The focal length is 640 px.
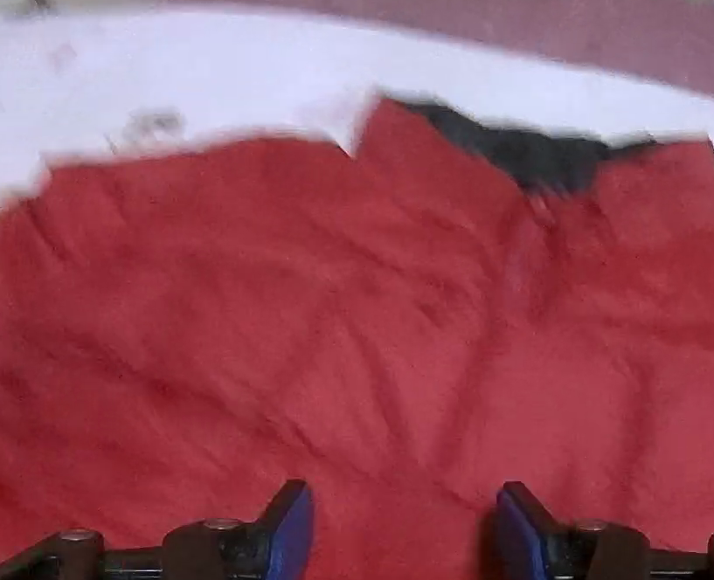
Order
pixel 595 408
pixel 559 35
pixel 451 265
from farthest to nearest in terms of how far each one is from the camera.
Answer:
pixel 559 35, pixel 451 265, pixel 595 408

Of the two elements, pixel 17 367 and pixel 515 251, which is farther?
pixel 515 251

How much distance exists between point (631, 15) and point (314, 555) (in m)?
1.63

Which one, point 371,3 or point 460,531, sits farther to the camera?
point 371,3

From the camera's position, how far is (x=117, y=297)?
0.25m

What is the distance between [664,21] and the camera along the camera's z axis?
1.41 meters

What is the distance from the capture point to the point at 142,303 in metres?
0.25

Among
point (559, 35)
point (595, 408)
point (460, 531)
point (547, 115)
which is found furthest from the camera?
point (559, 35)

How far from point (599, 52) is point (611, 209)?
1.12 m

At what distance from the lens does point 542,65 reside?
45.2 cm

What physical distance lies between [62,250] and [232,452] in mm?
140

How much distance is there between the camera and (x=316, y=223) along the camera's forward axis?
274 millimetres

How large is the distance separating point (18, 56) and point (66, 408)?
0.48 m

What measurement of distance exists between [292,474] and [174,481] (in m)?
0.04

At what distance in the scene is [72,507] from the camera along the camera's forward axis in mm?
176

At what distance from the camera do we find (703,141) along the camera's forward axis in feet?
0.99

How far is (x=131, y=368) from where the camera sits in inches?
8.66

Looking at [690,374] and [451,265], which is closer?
[690,374]

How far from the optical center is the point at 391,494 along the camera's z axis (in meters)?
0.18

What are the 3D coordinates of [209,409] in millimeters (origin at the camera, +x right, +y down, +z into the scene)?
(-48, 38, 205)

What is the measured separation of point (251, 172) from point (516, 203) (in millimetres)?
125

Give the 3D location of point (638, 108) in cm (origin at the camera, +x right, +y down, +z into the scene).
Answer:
(18.8, -12.6, 40.3)

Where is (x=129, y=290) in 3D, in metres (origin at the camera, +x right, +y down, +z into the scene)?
(-0.091, -0.001, 0.252)
